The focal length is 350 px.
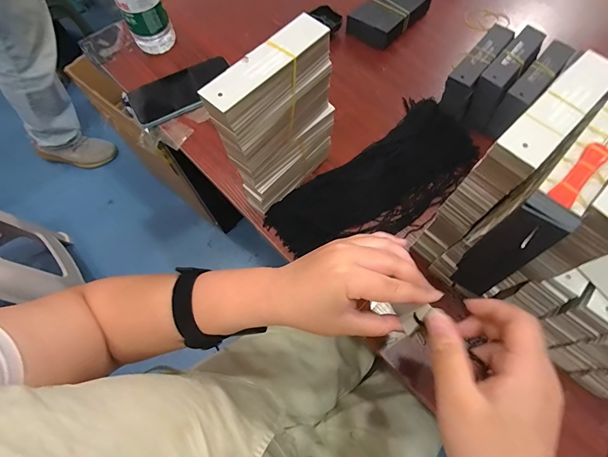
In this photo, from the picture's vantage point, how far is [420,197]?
46.2 centimetres

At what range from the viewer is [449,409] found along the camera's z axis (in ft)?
0.67

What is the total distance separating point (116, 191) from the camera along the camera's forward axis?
4.396 ft

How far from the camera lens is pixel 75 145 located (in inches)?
51.51

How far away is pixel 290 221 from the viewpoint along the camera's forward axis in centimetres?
44.6

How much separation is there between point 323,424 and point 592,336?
350 mm

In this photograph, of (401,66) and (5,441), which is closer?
(5,441)

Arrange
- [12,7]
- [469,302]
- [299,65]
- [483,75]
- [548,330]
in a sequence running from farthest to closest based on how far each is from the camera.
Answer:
[12,7]
[483,75]
[548,330]
[299,65]
[469,302]

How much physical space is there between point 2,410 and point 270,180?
0.29 meters

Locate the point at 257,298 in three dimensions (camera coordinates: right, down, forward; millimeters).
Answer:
(-38, 58, 289)

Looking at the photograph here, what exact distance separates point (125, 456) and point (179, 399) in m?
0.06

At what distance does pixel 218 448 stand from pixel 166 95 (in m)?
0.61

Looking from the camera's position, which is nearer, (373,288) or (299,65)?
(373,288)

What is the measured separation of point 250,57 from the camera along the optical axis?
11.68 inches

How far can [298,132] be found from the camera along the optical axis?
0.38 metres

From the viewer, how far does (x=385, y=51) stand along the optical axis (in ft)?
1.95

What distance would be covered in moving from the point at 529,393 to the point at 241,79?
29.6 centimetres

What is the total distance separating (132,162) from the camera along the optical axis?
1.33 meters

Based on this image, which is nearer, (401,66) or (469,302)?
(469,302)

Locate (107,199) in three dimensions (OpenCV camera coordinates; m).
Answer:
(-0.746, -0.109, 1.337)

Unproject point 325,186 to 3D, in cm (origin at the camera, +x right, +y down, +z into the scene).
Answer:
(2.9, -5.4, 45.2)

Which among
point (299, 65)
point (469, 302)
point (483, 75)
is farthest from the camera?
point (483, 75)

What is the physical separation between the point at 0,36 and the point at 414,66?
3.597ft
